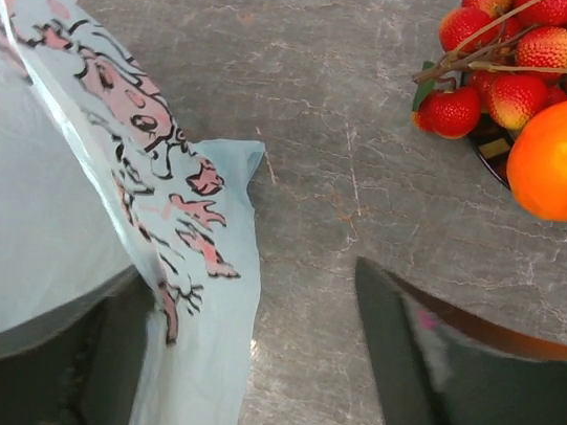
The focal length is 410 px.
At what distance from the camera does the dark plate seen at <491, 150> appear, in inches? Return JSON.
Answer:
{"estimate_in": 13.2}
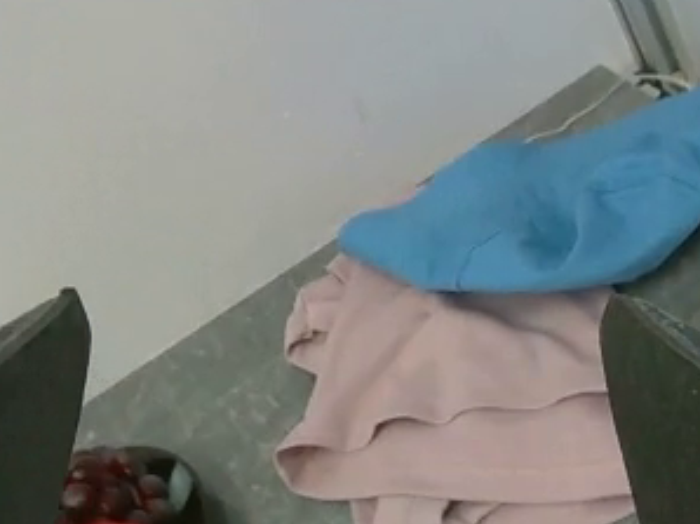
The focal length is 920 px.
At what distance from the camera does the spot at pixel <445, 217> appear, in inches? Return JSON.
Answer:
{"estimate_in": 23.5}
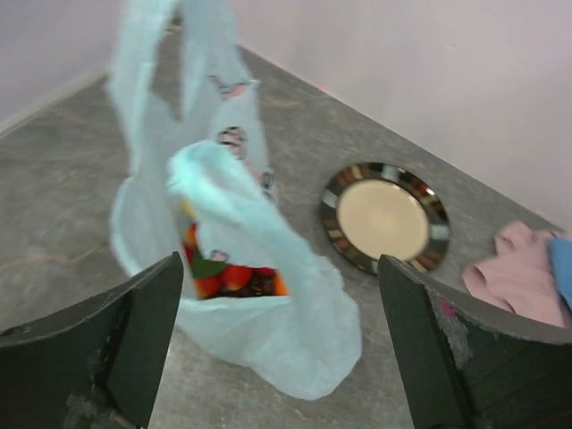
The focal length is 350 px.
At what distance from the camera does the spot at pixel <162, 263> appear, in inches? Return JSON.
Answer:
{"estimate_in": 5.2}
